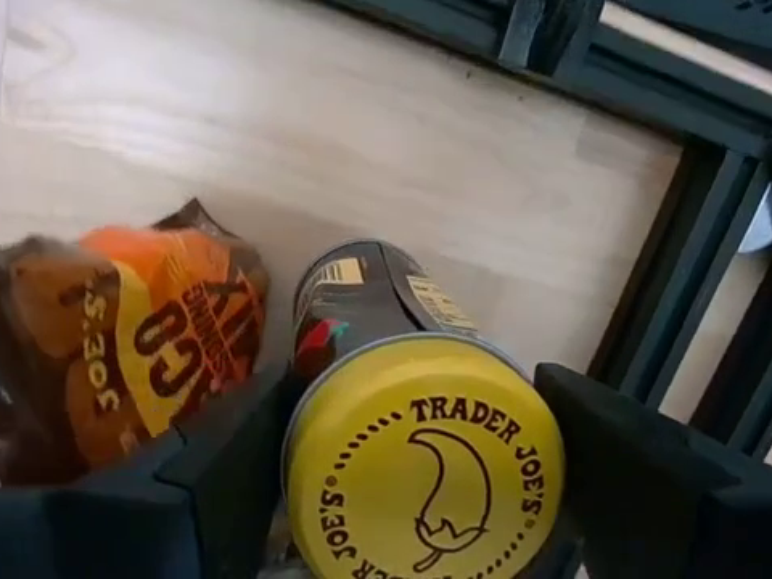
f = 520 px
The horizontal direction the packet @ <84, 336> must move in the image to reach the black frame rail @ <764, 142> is right.
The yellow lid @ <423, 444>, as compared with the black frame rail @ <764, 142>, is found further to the left in the image.
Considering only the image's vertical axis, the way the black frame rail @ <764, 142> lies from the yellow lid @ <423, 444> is up.
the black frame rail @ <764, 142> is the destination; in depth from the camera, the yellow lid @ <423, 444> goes farther
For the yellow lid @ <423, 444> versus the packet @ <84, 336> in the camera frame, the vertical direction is down.
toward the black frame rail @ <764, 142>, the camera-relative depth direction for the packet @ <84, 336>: farther
